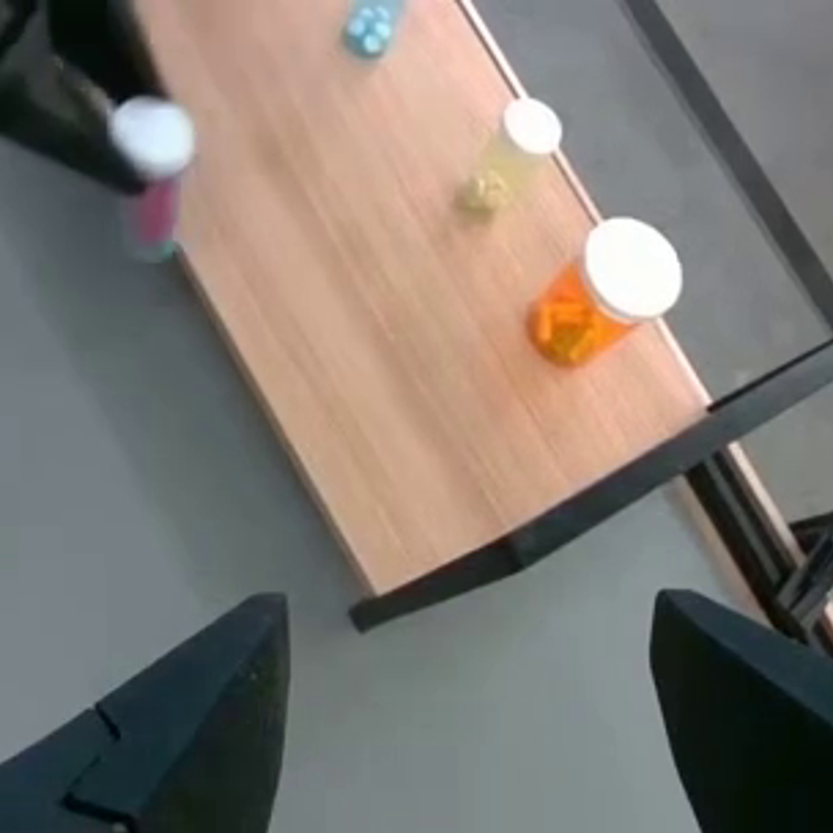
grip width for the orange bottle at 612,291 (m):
0.037
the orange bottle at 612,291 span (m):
0.073
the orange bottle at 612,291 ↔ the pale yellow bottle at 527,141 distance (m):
0.075
